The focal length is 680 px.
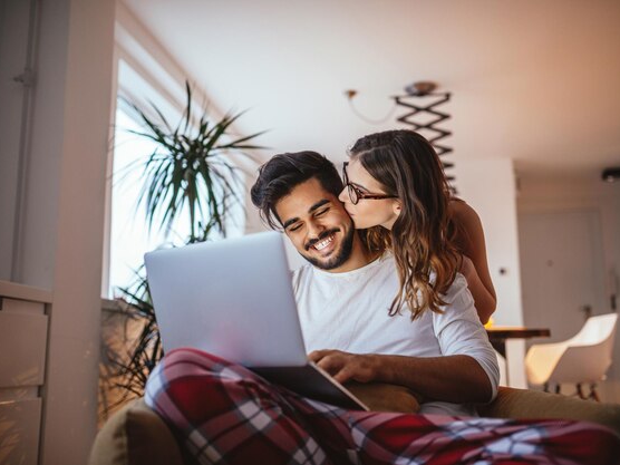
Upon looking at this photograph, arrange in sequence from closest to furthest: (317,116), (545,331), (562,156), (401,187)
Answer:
(401,187) < (545,331) < (317,116) < (562,156)

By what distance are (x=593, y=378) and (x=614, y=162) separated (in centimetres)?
314

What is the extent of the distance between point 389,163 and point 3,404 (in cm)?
148

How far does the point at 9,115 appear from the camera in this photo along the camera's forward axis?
9.07 ft

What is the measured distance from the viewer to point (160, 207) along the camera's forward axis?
11.0 ft

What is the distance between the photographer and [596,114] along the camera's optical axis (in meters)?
5.79

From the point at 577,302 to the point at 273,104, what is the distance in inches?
179

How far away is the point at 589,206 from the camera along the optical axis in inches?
316

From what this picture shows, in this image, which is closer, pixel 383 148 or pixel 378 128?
pixel 383 148

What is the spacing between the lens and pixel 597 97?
17.7 feet

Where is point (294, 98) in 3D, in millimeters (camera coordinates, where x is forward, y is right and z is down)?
(5453, -120, -1066)

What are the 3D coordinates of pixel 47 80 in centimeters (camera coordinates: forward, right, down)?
(278, -106, -61)

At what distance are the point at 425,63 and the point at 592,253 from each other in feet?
14.3

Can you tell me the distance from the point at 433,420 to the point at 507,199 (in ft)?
20.3

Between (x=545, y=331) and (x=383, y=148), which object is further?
(x=545, y=331)

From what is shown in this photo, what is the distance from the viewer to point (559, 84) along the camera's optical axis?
513 cm

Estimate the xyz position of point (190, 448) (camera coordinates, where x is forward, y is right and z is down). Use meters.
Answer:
(1.06, -0.18, 0.33)

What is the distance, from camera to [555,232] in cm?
811

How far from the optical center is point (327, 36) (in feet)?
14.2

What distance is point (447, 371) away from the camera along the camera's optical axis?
1375 millimetres

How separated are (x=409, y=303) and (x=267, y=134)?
4926 mm

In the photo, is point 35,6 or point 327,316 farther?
point 35,6

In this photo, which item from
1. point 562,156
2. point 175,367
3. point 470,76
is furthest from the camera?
point 562,156
